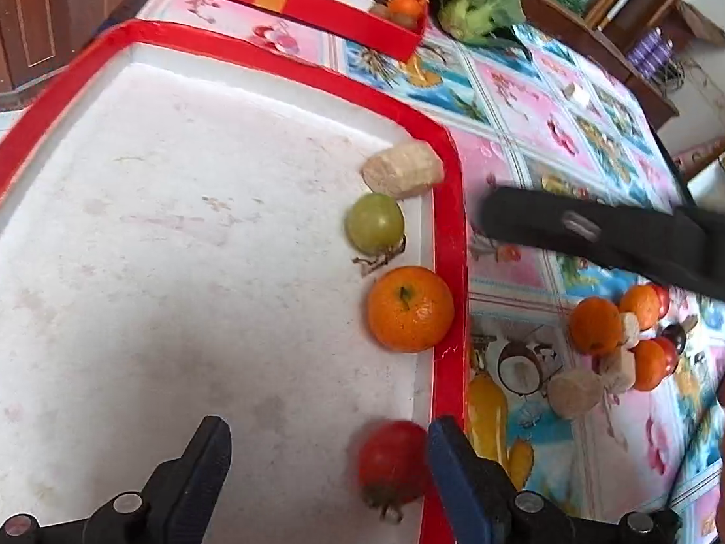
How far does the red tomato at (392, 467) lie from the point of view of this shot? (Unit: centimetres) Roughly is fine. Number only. 13
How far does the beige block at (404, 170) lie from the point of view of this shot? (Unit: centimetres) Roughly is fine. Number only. 19
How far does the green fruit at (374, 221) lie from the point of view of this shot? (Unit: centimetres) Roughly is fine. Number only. 17
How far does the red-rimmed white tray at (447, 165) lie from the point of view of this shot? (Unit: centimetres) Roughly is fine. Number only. 21
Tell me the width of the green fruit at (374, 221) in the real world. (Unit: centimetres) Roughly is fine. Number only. 3
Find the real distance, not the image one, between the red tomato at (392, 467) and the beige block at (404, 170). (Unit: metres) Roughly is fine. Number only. 0.14
